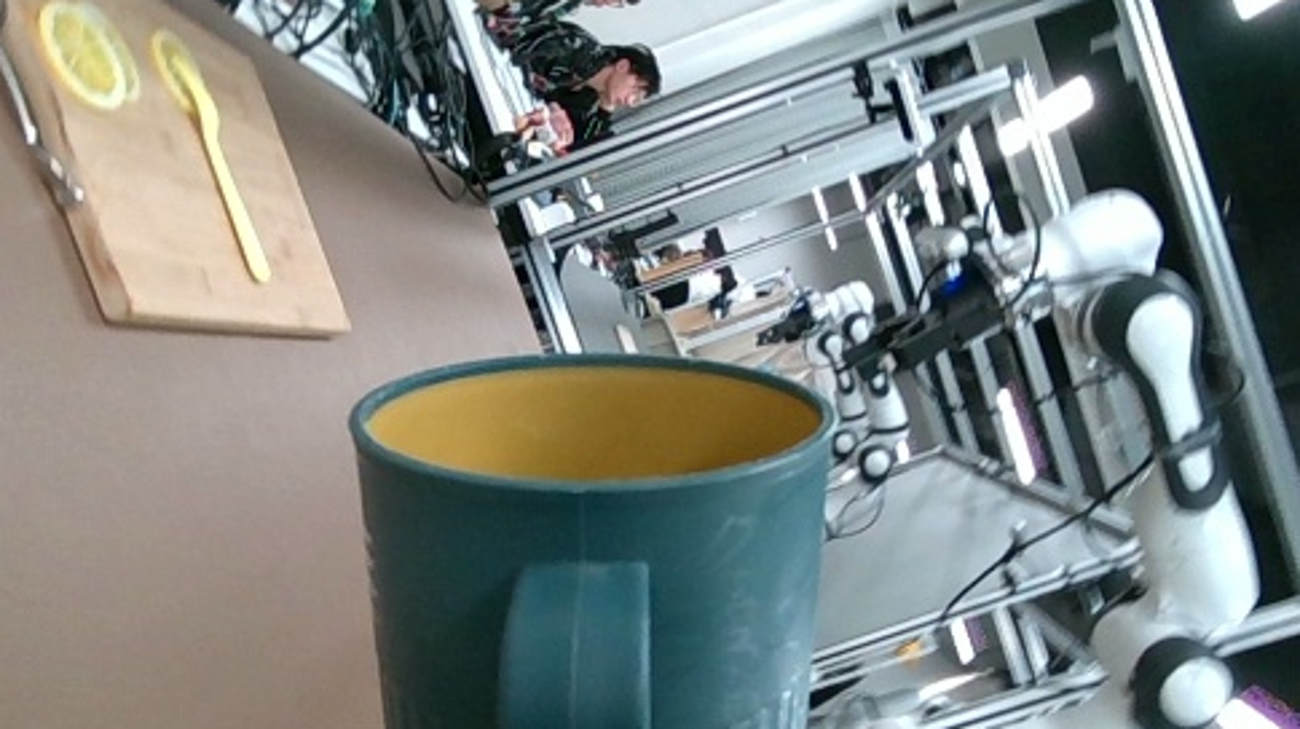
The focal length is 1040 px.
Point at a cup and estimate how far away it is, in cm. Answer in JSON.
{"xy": [596, 529], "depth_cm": 13.5}
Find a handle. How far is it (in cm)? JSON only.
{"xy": [572, 684], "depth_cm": 11.9}
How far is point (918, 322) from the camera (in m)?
1.123
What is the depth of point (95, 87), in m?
0.578
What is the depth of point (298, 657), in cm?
63.2
